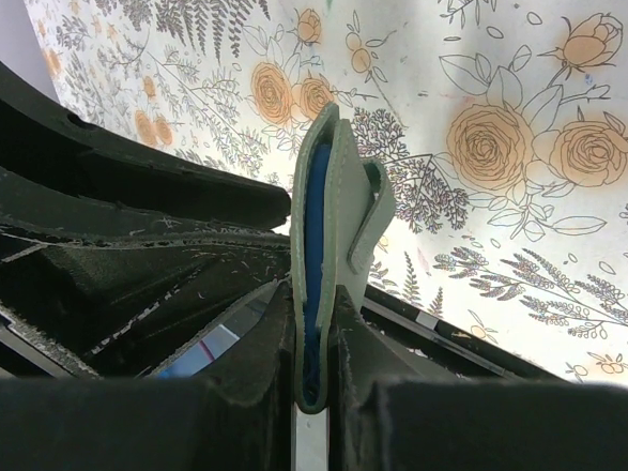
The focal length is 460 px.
Depth estimate for the point at 587,248, please. Give it in centimeters. Number only.
18.9

Depth estimate for the point at 98,212, please. Give it in centimeters. Number only.
12.5

Depth estimate for the point at 459,56, please. Give it in centimeters. Number only.
19.4

Depth estimate for the point at 8,122, please. Give it in centimeters. Number only.
13.1

